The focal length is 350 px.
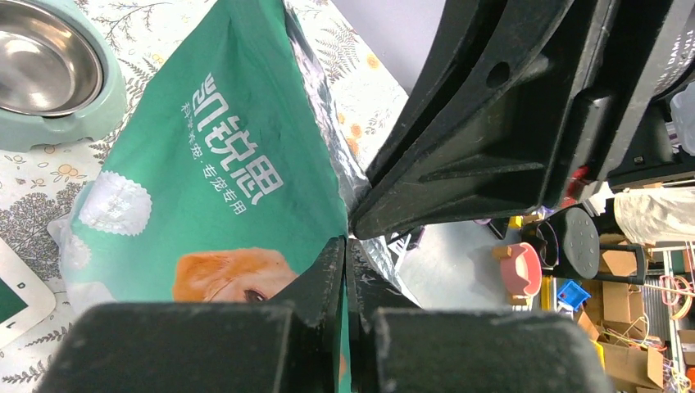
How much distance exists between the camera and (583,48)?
10.1cm

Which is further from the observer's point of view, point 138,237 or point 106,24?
point 106,24

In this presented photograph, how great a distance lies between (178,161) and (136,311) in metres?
0.176

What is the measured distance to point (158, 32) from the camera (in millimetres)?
465

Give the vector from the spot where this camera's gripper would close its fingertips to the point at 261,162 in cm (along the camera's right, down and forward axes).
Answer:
(-4.1, -3.8, 2.7)

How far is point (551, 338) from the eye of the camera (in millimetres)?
32

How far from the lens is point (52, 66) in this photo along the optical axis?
0.367 metres

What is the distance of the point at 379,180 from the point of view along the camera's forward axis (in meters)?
0.147

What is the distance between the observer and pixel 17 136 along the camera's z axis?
33.3 centimetres

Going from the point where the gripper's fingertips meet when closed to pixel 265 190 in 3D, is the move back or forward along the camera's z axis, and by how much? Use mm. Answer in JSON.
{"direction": "forward", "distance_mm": 30}

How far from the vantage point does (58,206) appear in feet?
1.187

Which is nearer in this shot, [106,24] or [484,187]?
[484,187]

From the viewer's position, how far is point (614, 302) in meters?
2.932

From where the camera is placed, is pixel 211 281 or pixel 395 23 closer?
pixel 211 281

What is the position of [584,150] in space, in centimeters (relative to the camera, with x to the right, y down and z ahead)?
(8.5, -1.8, 12.6)

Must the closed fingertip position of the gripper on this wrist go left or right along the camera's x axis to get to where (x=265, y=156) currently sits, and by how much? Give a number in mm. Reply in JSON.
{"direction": "left", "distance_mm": 39}

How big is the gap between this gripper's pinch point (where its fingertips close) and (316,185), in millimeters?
32

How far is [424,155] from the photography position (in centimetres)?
12.6

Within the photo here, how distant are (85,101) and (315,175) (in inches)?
13.30

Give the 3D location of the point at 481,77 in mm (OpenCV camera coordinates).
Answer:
(43, -40, 114)

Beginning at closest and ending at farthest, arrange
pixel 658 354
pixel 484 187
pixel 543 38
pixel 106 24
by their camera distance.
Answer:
pixel 543 38, pixel 484 187, pixel 106 24, pixel 658 354

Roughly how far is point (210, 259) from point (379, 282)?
133mm

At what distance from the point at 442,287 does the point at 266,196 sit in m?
0.602

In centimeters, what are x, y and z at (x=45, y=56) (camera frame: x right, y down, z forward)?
(-31.7, -15.1, 36.4)

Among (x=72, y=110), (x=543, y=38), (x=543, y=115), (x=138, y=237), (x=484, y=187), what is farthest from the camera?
(x=72, y=110)

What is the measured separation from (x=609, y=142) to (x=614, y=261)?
1933 mm

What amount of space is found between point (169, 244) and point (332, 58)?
1.789ft
